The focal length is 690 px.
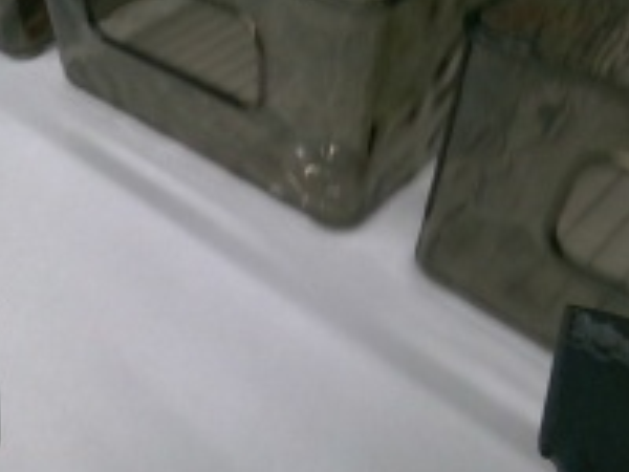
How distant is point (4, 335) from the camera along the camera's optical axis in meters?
0.186

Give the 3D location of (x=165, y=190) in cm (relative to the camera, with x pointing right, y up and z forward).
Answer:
(-5.2, 1.6, 23.2)

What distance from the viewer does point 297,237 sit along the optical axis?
21.8cm

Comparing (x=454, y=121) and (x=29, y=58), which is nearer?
(x=454, y=121)

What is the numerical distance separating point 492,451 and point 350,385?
0.037 meters

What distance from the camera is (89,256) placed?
21.0cm

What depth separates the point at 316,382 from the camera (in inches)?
7.12

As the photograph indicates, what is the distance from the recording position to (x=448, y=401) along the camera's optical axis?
0.588 ft

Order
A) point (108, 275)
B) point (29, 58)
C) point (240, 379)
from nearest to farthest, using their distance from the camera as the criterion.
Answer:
point (240, 379), point (108, 275), point (29, 58)

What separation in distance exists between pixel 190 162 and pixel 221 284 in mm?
59

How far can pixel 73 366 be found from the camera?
180 millimetres

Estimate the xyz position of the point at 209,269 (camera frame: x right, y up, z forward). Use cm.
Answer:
(-3.3, -1.0, 20.7)

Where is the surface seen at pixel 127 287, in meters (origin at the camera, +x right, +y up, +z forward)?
(-0.057, -0.016, 0.200)

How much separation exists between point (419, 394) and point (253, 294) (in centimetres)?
5.5

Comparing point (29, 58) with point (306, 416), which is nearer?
point (306, 416)

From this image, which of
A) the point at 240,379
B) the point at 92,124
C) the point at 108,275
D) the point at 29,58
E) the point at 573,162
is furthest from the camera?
the point at 29,58

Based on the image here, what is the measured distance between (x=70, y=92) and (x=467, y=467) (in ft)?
0.679

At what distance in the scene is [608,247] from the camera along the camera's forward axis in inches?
8.60

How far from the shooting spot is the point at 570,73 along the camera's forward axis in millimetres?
147

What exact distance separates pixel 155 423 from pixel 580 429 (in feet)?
0.360

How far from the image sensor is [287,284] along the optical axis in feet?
0.671

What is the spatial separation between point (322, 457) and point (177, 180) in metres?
0.113

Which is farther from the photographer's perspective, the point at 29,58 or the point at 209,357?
the point at 29,58
